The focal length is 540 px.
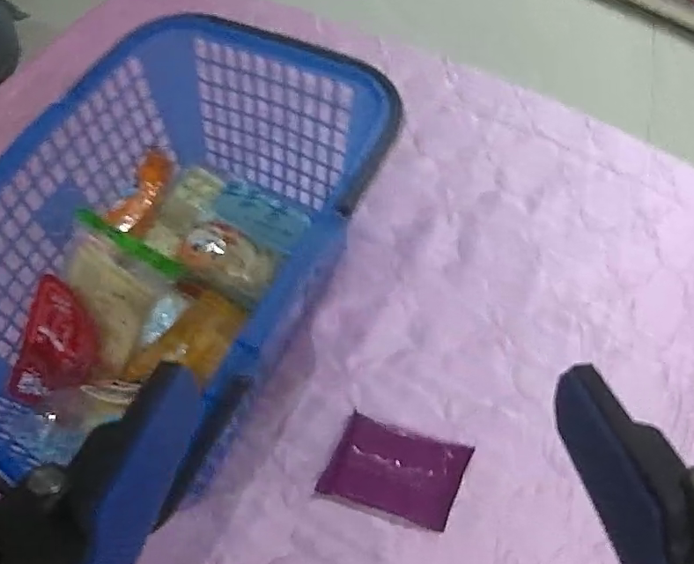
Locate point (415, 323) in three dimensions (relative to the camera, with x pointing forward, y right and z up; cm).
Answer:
(34.3, 4.3, -2.7)

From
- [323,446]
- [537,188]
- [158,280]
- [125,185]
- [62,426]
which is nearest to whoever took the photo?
[62,426]

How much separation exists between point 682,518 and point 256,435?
10.51 inches

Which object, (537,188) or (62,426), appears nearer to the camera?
(62,426)

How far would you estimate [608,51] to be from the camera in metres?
1.169

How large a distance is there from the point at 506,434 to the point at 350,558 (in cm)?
11.8

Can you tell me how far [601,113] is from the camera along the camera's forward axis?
3.484 ft

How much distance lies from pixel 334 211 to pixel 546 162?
0.257 m

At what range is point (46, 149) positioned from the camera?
25.9 centimetres

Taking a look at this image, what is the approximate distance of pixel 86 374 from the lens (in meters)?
0.259

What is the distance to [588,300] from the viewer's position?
0.353m

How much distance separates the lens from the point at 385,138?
0.818ft

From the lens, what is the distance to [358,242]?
1.213 ft

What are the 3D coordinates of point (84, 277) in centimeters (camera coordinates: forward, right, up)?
(26.4, -14.0, 0.0)

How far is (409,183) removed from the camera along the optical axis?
0.395 m

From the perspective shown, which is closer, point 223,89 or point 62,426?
point 62,426

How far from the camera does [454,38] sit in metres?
1.157

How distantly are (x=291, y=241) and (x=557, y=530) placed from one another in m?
0.237

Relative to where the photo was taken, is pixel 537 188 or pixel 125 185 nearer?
pixel 125 185

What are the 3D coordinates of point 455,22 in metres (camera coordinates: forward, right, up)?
(1.186, 0.263, 0.629)

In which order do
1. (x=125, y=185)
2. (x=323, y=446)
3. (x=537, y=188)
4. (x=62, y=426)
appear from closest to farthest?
(x=62, y=426) < (x=323, y=446) < (x=125, y=185) < (x=537, y=188)

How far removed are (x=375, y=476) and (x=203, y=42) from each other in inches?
10.80

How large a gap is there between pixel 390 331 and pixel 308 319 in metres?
0.052
